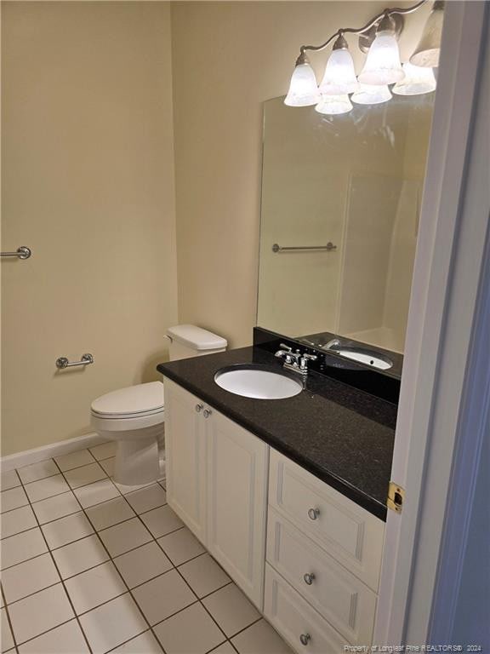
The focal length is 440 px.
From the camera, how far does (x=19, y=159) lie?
218 centimetres

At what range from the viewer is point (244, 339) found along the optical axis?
7.50 feet

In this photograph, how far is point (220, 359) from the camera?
6.28 ft

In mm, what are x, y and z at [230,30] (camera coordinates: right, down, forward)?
(-66, -1394, 2053)

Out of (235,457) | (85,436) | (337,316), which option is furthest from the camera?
(85,436)

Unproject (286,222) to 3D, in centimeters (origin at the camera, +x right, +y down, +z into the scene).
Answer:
(19, -47, 196)

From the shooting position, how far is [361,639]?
109 centimetres

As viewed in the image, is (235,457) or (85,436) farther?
(85,436)

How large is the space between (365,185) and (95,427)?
5.43ft

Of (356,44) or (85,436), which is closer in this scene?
(356,44)

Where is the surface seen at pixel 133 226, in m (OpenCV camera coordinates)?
(-0.66, -0.60, 2.59)

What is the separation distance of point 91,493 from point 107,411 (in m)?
0.48

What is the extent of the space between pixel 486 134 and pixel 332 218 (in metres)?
1.21

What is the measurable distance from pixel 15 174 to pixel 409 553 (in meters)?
2.33

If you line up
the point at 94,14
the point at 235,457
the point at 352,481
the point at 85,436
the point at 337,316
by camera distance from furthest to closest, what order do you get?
the point at 85,436 > the point at 94,14 > the point at 337,316 > the point at 235,457 > the point at 352,481

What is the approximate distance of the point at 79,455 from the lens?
262 centimetres

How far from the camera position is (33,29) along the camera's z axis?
2.09m

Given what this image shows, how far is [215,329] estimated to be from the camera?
8.18 feet

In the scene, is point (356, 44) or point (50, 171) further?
point (50, 171)

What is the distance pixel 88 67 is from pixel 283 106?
115 centimetres

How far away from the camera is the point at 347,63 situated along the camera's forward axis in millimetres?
1507

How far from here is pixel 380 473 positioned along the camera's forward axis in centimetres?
109

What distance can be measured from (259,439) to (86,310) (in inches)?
62.5
